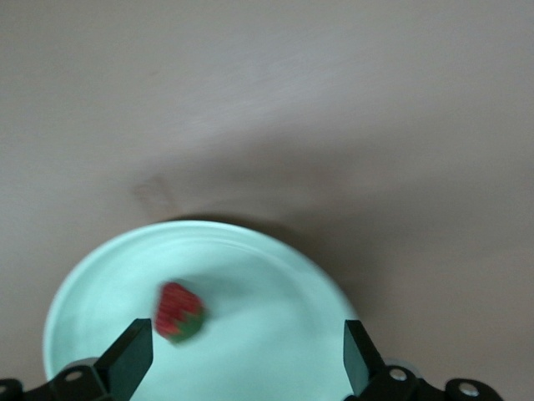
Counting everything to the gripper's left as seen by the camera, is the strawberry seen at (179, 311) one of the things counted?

Yes.

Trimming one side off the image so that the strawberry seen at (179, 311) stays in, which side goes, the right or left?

Right.

